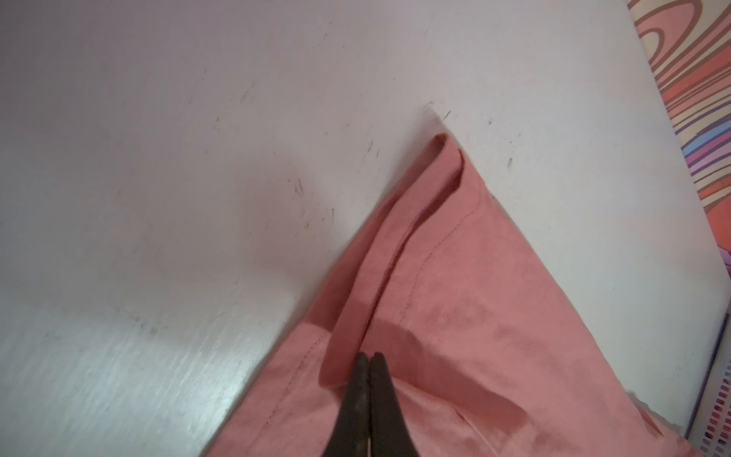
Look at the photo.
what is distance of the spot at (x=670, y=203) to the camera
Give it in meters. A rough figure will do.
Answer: 0.28 meters
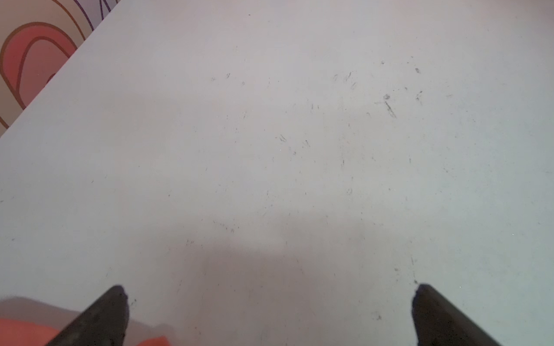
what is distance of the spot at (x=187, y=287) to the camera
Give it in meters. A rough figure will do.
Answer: 0.17 meters
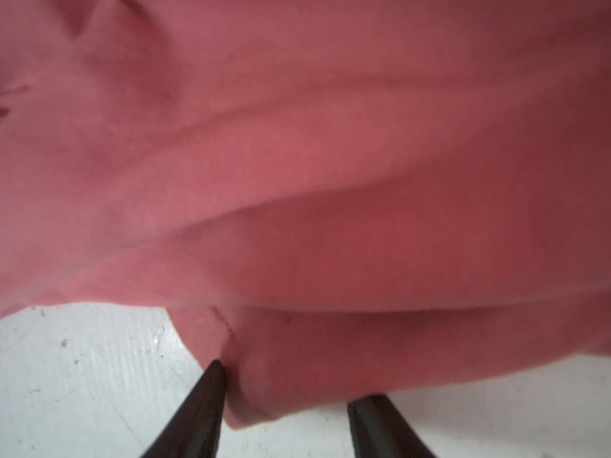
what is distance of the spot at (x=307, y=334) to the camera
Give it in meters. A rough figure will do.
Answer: 0.09 meters
